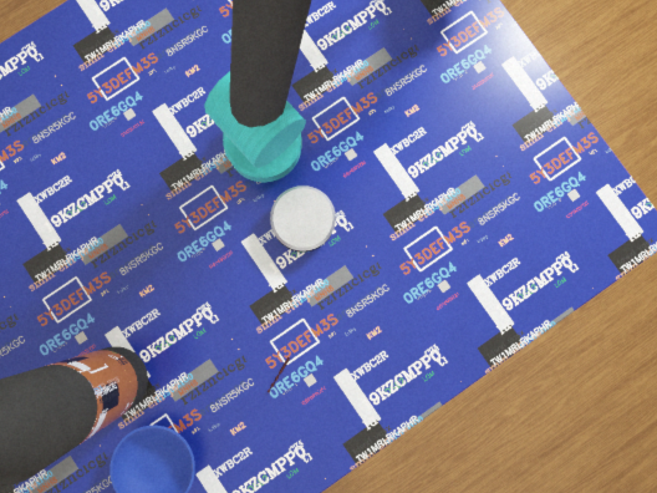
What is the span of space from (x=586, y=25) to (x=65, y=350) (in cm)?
174.6

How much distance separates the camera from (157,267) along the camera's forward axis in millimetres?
643

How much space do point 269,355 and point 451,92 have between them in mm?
439

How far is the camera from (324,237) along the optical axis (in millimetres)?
622

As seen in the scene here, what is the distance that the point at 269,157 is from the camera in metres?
0.562

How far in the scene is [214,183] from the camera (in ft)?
2.154

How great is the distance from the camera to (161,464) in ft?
2.025

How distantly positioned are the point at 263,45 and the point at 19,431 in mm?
361

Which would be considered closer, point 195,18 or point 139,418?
point 139,418

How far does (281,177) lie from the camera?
0.656 meters

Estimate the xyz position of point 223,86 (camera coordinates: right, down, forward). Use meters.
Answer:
(-0.113, -0.171, 0.514)

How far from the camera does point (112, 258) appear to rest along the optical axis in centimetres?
64.1

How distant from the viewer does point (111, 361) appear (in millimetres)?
554

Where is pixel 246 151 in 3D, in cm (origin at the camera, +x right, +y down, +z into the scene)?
(-9.0, -10.5, 53.0)

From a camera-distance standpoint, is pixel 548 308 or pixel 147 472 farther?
pixel 548 308

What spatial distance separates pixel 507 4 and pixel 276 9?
59.67 inches

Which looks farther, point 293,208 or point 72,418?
point 293,208
